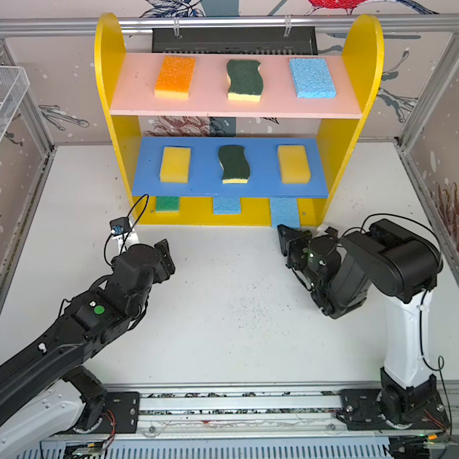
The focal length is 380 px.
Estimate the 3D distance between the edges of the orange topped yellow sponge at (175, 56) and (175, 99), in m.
0.12
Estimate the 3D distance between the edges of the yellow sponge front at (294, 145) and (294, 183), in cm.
11.5
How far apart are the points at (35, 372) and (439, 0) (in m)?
1.13
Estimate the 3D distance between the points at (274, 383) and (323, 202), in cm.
43.0
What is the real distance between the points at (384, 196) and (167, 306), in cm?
69.3
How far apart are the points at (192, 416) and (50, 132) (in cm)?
93.2
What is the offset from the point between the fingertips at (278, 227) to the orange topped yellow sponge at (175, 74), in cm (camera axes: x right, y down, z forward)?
-25.5, -34.8, -23.5
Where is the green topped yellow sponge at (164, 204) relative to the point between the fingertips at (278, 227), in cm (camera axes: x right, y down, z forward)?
-30.8, -6.1, 3.7
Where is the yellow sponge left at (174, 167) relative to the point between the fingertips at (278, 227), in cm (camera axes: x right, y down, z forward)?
-27.3, -16.2, -5.0
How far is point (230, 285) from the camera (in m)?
0.93
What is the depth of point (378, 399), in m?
0.75
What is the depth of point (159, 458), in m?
0.70
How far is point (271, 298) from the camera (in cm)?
90.1
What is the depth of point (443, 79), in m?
1.06
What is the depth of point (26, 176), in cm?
117.5
